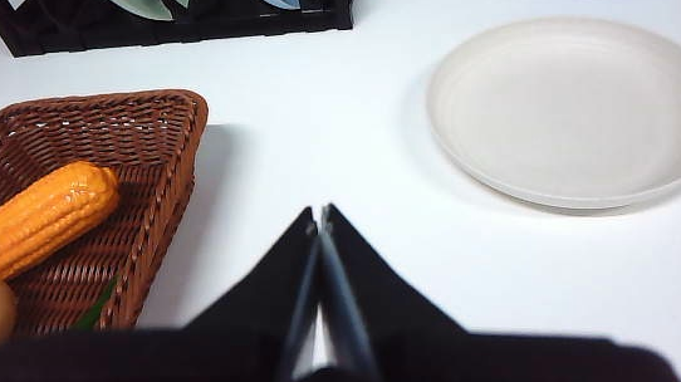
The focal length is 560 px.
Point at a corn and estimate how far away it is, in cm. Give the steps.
Pixel: (28, 221)
Edges: (4, 204), (41, 262)
Apparent span = sqrt((41 - 4)^2 + (262 - 204)^2) = 69 px
Physical span ≈ 4.7 cm
Depth = focal length * physical span / apparent span = 560 * 4.7 / 69 = 38.1 cm
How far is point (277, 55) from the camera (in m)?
0.575
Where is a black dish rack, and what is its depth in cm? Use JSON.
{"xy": [197, 27], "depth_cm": 61.6}
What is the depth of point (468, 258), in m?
0.361
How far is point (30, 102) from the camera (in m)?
0.464
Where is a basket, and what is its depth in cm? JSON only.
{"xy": [97, 107], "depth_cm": 45.3}
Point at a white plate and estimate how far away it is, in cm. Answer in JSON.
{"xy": [573, 116], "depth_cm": 42.5}
